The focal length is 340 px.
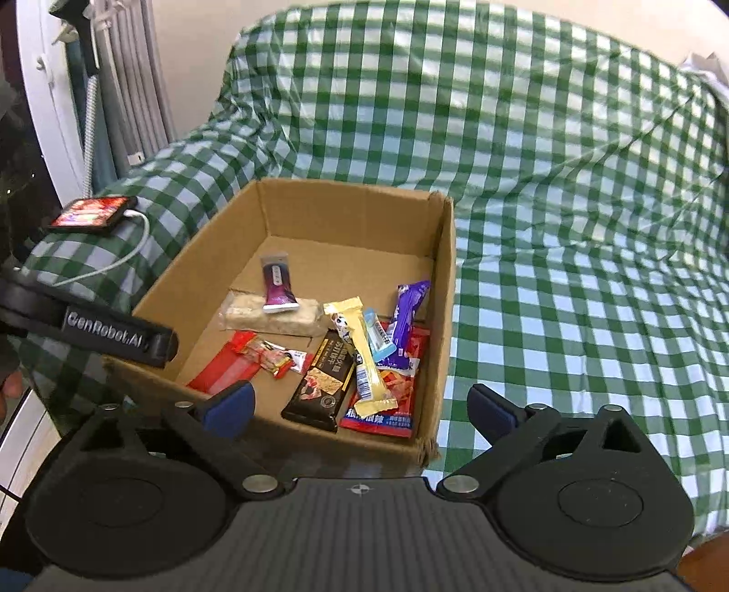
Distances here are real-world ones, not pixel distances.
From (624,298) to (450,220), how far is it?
1.121 feet

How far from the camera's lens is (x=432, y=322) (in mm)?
342

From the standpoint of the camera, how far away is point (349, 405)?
0.977 feet

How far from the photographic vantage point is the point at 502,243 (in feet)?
1.734

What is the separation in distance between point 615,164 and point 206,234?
730 mm

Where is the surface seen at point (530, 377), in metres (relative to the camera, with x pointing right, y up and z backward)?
(0.195, -0.084, -0.353)

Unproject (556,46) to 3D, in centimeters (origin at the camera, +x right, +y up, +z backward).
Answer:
(37.5, 49.6, -43.1)

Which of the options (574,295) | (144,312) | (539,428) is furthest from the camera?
(574,295)

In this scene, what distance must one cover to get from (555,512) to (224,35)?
1067mm

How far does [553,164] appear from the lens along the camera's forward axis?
51.4cm

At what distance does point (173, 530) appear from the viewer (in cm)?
3.9

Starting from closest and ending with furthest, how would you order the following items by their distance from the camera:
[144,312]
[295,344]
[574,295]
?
[144,312]
[295,344]
[574,295]

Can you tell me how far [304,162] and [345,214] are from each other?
0.894ft

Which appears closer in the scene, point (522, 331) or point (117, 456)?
point (117, 456)

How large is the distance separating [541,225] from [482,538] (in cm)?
61.8

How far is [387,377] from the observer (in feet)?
1.047

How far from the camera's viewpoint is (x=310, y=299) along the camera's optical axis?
38.3 cm

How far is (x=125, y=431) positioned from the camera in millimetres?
68

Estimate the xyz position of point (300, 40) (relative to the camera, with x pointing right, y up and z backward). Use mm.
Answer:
(-124, 537, -533)

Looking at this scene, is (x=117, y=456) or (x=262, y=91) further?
(x=262, y=91)

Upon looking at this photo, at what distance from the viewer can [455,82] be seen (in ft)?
1.707

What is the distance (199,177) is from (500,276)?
0.490m

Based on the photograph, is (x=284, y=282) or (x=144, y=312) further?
(x=284, y=282)
